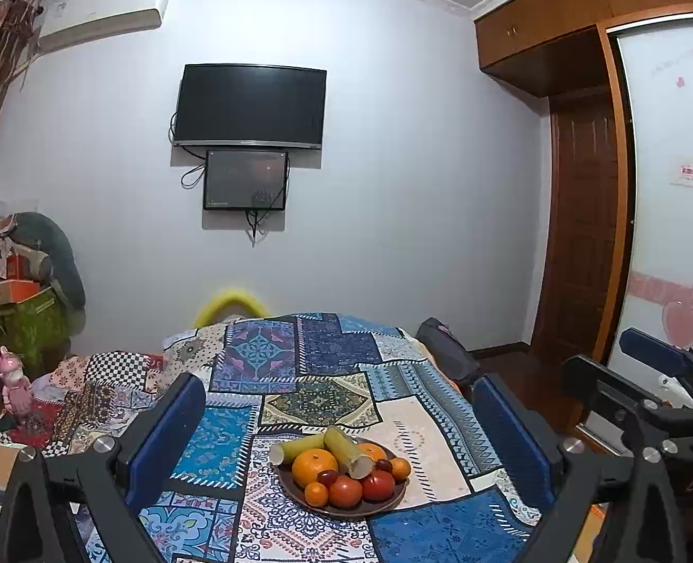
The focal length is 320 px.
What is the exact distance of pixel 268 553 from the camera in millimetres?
264

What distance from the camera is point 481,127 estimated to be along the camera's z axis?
1802mm

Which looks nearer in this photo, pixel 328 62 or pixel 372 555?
pixel 372 555

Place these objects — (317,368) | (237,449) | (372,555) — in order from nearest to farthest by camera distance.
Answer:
(372,555) < (237,449) < (317,368)

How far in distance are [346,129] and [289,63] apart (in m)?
0.484

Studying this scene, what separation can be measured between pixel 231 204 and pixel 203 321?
610mm

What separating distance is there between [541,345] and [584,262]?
2.367ft

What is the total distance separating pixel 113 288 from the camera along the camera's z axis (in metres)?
1.361

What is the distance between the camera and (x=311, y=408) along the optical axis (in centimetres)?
62.9

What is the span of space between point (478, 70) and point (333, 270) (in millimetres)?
1684

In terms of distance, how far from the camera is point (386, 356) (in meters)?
0.820

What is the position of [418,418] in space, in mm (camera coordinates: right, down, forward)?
(140, 262, 571)

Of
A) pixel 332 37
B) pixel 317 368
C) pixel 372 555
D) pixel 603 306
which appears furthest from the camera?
pixel 603 306

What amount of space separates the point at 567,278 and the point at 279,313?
76.67 inches

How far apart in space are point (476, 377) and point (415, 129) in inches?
57.55

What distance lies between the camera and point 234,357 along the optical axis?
2.433 feet

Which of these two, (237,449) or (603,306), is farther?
(603,306)

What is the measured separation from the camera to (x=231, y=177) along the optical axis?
1.382 m

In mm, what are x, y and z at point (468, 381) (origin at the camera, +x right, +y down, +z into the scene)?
(685, 558, 1661)

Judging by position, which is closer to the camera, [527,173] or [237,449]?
[237,449]

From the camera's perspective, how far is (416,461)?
1.518ft

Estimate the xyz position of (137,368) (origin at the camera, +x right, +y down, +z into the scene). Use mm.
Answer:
(-680, 284, 864)

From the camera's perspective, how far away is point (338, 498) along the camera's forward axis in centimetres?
35.0
